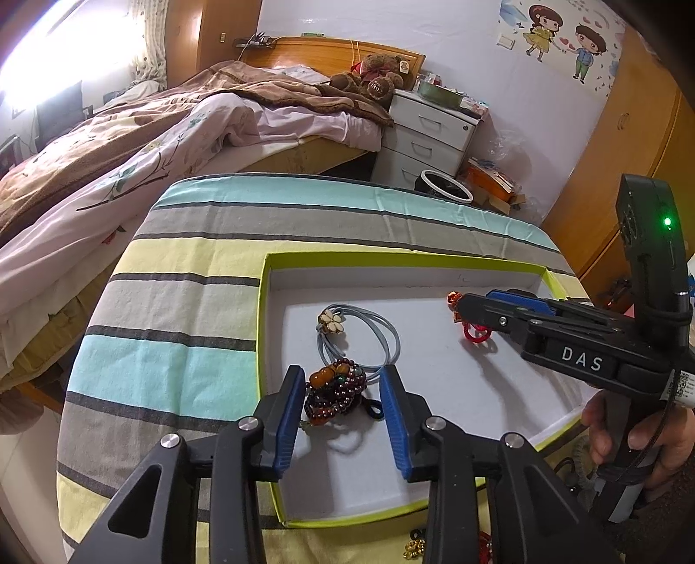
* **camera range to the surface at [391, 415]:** 8.9 cm
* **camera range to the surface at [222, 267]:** 18.7 cm
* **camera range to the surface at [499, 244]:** 29.0 cm
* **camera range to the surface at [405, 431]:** 7.3 cm
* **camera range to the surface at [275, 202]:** 24.6 cm
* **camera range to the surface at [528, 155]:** 107.7 cm
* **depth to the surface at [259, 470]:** 6.3 cm
